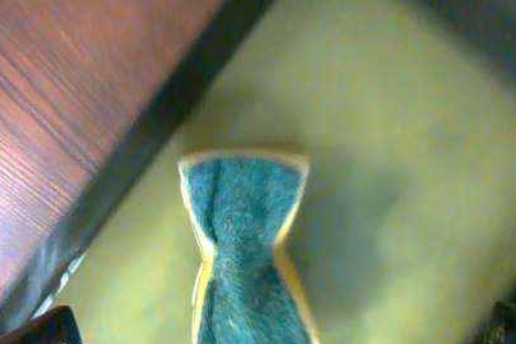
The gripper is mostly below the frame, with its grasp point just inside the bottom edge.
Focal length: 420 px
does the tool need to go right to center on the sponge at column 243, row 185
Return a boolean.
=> false
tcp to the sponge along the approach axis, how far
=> 0.079 m
